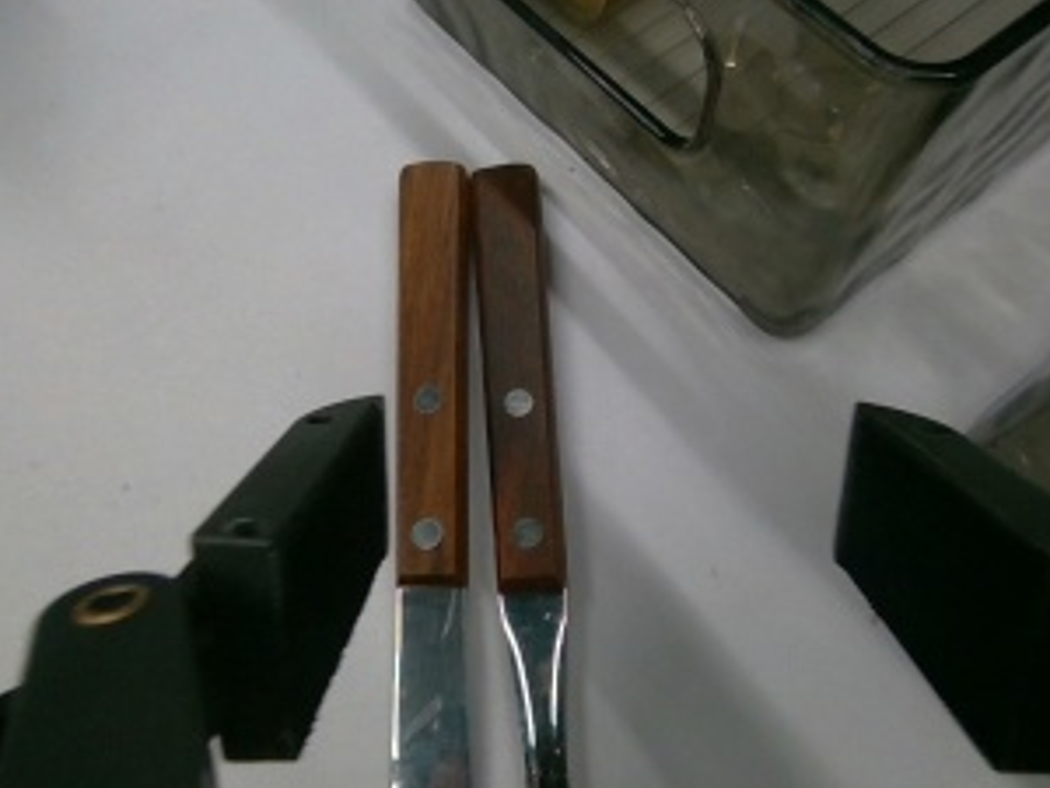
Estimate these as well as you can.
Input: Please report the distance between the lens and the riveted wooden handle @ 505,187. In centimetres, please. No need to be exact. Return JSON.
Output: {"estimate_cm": 17}
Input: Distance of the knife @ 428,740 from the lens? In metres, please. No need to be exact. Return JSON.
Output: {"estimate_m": 0.14}
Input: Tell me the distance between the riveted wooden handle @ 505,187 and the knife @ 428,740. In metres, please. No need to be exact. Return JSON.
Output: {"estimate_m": 0.12}
